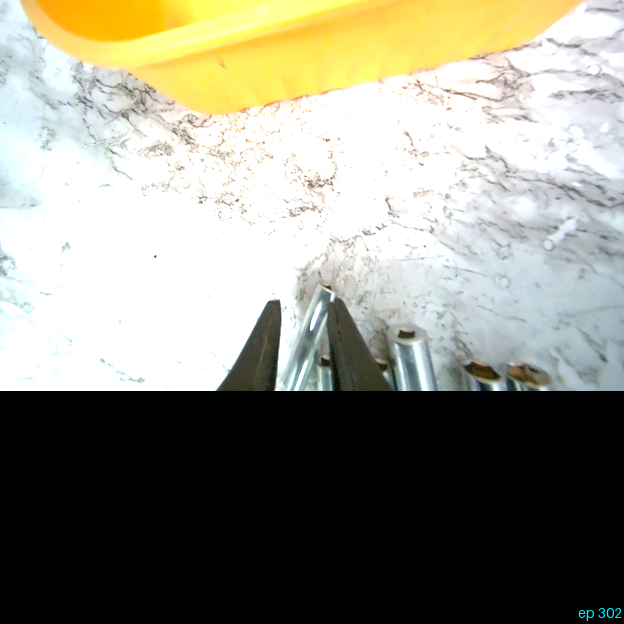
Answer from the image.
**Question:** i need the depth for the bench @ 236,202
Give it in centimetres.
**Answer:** It's roughly 12.4 cm from the lens.

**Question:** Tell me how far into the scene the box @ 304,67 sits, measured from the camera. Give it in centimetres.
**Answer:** Estimated at 9.3 cm.

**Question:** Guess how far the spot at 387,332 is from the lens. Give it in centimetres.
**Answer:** I'd estimate 10.3 cm.

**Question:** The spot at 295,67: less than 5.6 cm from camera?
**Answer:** no

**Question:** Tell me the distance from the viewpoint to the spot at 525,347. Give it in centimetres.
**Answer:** Roughly 9.9 cm from the viewpoint.

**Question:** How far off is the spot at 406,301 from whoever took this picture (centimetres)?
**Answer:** Roughly 10.7 cm from the viewpoint.

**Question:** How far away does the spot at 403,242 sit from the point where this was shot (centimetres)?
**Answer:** The camera is 11.1 cm from the spot at 403,242.

